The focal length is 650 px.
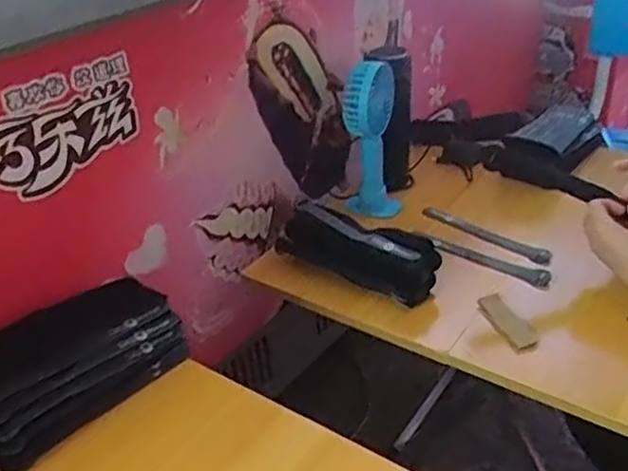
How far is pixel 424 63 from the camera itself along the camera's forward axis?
114.2 cm

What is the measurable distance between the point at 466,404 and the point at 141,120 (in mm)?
820

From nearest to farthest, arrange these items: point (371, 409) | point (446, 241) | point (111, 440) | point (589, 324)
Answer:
point (111, 440) → point (589, 324) → point (446, 241) → point (371, 409)

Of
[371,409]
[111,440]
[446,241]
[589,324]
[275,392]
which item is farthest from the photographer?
[371,409]

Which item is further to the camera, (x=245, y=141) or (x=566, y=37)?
(x=566, y=37)

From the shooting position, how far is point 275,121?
881mm

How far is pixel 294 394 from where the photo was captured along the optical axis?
136.1 cm

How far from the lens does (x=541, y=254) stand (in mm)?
862

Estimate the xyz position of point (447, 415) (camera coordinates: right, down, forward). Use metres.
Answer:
(0.255, 0.343, 1.236)

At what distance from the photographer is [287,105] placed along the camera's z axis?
886 mm

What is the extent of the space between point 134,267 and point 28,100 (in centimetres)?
24.4

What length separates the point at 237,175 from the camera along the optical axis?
858mm

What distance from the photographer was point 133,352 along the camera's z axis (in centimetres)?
63.6

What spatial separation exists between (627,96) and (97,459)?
1245 millimetres

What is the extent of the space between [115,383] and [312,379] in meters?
0.757

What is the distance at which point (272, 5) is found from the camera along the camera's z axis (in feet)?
2.629

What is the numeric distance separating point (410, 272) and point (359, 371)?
591 millimetres

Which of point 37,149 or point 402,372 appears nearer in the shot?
point 37,149

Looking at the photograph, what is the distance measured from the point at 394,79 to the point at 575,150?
260 millimetres

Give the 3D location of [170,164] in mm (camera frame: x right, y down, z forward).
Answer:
(-168, -83, 759)

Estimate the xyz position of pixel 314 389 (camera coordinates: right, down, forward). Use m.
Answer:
(0.002, 0.321, 1.349)

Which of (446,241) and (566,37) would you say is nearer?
(446,241)

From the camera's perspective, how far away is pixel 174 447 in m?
0.570
